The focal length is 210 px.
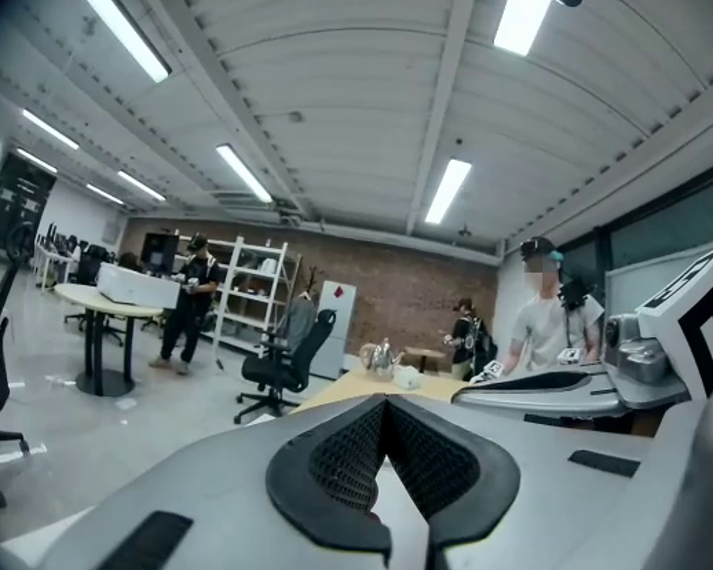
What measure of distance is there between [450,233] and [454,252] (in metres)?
0.411

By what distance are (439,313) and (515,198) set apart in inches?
86.73

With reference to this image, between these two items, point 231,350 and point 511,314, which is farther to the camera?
point 231,350

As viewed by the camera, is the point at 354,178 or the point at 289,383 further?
the point at 354,178

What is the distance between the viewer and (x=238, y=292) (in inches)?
132.00

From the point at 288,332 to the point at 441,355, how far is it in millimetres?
2409

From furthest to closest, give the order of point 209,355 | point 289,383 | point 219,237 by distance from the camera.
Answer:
point 219,237, point 209,355, point 289,383

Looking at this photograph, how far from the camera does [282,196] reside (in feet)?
11.572

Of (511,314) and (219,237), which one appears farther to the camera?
(219,237)

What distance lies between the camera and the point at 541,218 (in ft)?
7.167

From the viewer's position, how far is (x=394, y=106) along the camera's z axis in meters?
1.484

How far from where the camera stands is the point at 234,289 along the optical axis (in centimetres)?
351.1

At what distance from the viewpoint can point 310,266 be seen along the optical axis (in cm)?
394.3

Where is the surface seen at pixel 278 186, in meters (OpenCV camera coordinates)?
(-1.298, -1.613, 3.225)

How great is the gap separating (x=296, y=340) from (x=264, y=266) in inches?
53.84

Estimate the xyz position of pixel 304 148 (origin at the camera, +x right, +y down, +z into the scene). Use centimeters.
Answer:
(-65.1, -164.5, 227.4)

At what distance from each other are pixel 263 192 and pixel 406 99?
7.222 feet

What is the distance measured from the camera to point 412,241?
343.5 centimetres

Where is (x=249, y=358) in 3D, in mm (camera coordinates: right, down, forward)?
(-1011, 678, 1818)

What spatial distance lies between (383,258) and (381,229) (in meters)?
0.610

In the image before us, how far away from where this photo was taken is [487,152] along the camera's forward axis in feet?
5.292

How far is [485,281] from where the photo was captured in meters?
3.475

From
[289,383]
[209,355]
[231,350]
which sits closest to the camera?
[289,383]
